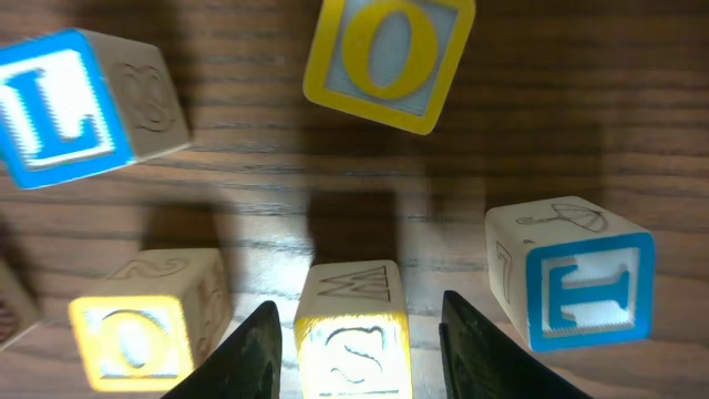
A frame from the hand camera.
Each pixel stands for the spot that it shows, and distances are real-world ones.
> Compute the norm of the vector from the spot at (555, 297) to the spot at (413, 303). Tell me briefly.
Straight line: 48 mm.
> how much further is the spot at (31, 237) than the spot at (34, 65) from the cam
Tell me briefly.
44 mm more distance.
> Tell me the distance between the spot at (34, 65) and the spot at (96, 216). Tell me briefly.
Approximately 57 mm.
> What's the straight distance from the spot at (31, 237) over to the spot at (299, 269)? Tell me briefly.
92 mm
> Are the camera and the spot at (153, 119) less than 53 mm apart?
No.
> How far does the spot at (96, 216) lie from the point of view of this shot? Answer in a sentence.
It's roughly 119 mm from the lens.
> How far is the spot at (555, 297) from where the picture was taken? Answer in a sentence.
I'd say 88 mm.
